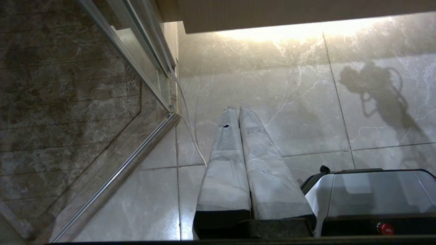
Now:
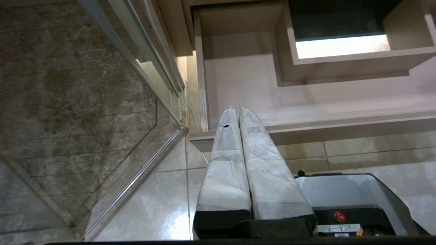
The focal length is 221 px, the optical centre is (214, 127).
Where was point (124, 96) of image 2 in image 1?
[102, 78]
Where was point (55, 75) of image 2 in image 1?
[18, 54]
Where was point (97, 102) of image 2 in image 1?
[68, 85]
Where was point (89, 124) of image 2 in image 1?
[58, 112]
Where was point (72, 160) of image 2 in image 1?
[34, 156]
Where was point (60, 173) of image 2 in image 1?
[19, 172]
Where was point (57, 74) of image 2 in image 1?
[21, 53]
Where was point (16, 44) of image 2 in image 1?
out of view
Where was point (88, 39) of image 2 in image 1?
[60, 12]
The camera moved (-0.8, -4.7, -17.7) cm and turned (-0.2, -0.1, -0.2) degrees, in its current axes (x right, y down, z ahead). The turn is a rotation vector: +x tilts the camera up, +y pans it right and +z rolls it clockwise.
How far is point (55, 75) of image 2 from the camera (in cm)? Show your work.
Same point in image 1: (18, 54)
Lens distortion: small
Corrected for the turn = (18, 54) rotated by (0.2, 0.1, 0.2) degrees = (19, 53)
Parallax in x = 19 - 55 = -36 px
Pixels from centre = 19 - 214 = -195 px
Depth = (focal length × move right - pixels from centre × move ahead) / parallax = (221 × (-0.8) - (-195) × (-17.7)) / (-36) = (-176.8 - 3451.5) / (-36) = -3628.3 / (-36) = 100.8 cm
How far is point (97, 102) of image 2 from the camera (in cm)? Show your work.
Same point in image 1: (68, 85)
Lens distortion: small
Corrected for the turn = (68, 85) rotated by (0.2, 0.1, 0.2) degrees = (69, 84)
Parallax in x = 69 - 97 = -28 px
Pixels from centre = 69 - 214 = -145 px
Depth = (focal length × move right - pixels from centre × move ahead) / parallax = (221 × (-0.8) - (-145) × (-17.7)) / (-28) = (-176.8 - 2566.5) / (-28) = -2743.3 / (-28) = 98.0 cm
